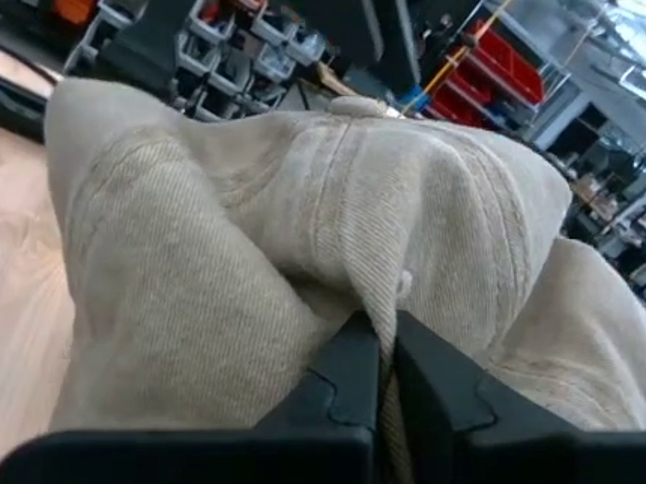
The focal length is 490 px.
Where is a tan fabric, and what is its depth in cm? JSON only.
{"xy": [257, 224], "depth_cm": 11.6}
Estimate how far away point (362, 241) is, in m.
0.104
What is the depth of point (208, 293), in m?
0.101
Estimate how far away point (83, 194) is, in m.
0.112
